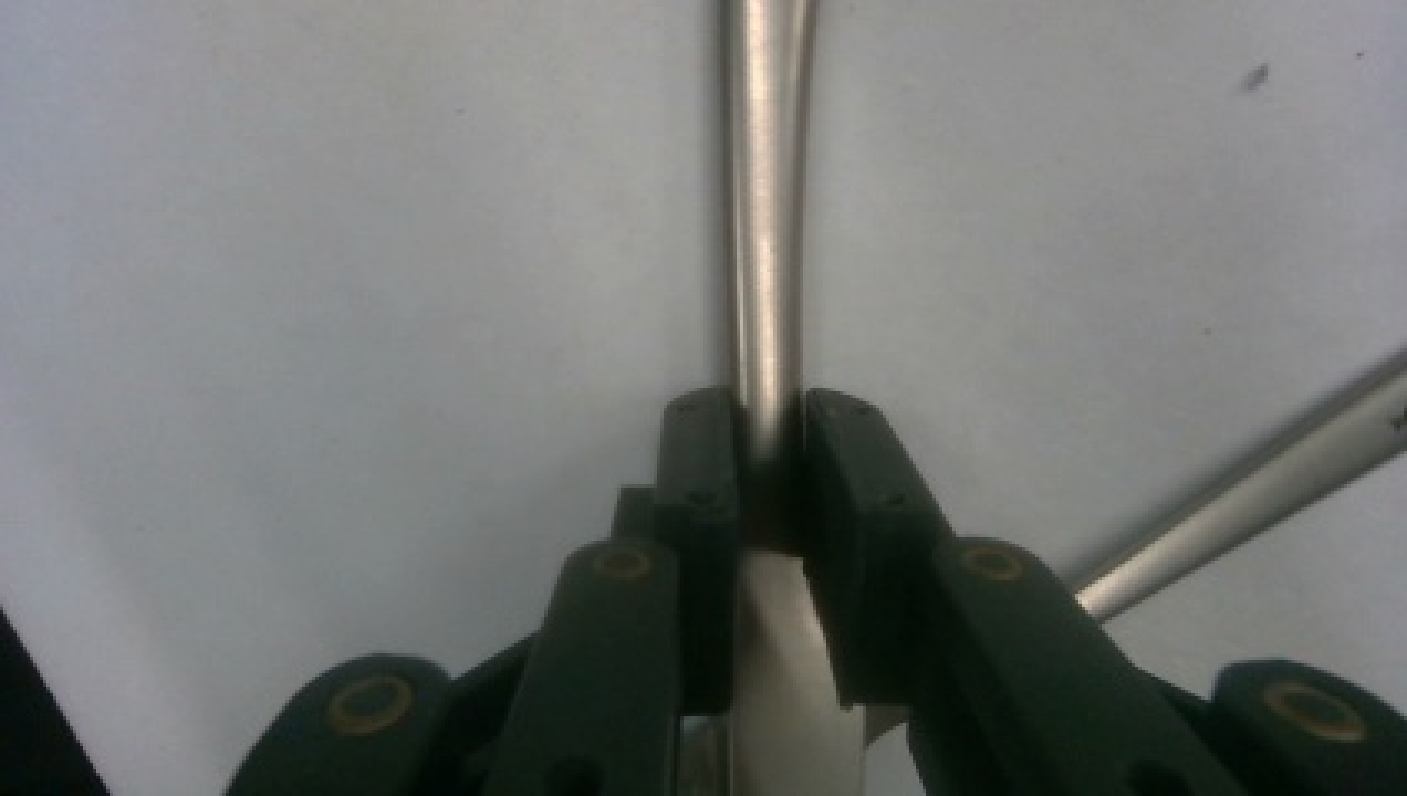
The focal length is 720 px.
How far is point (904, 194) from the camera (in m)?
0.109
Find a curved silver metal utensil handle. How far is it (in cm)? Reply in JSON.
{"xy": [1352, 439], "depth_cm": 11.3}
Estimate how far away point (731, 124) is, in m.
0.101
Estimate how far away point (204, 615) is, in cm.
10.9
